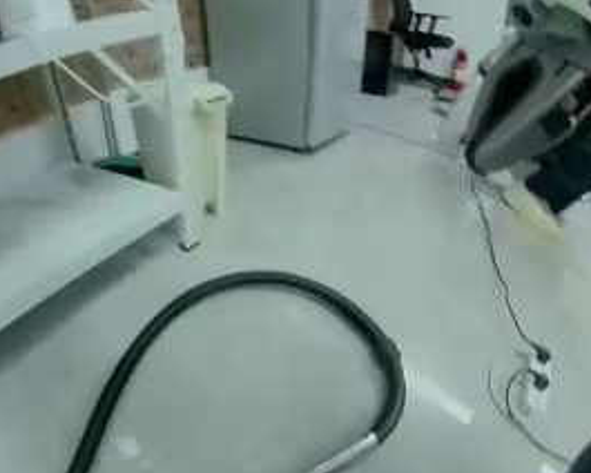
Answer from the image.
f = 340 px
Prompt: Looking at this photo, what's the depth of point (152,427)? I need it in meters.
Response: around 0.493 m

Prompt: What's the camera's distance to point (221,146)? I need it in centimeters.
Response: around 100.1 cm

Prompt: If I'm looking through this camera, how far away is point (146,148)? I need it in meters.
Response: around 0.904 m

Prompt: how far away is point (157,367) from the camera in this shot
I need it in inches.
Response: around 23.6 in

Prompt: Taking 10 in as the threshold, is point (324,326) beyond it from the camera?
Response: yes

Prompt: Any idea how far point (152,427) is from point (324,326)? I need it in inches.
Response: around 16.9 in

